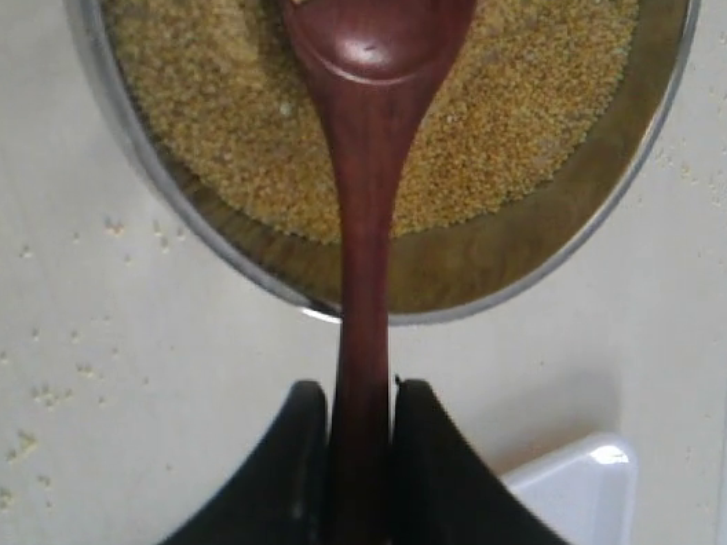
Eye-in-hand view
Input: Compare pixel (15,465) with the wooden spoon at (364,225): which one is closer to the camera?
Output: the wooden spoon at (364,225)
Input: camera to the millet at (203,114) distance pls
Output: 124 millimeters
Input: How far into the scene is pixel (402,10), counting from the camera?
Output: 111 millimeters
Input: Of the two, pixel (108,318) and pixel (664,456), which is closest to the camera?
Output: pixel (108,318)
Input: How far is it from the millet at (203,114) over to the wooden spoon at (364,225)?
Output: 40 millimeters
